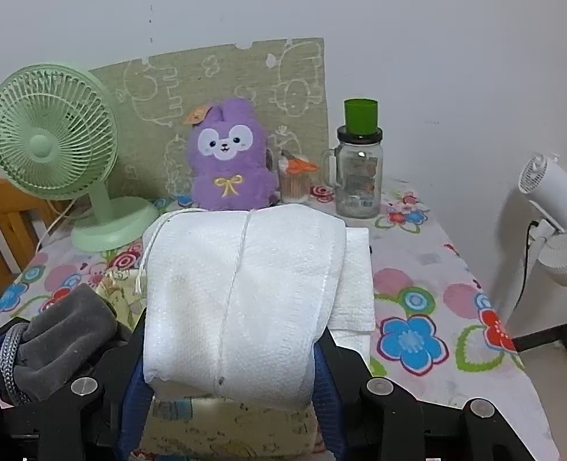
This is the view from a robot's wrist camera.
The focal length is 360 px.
Out of point 272,355 and point 324,458, closest to the camera is point 272,355.
The camera is separated from point 271,406 by 9.6 cm.
Point 165,141 lies at roughly 64.0 cm from the camera.
Point 305,108 lies at roughly 62.4 cm from the camera.
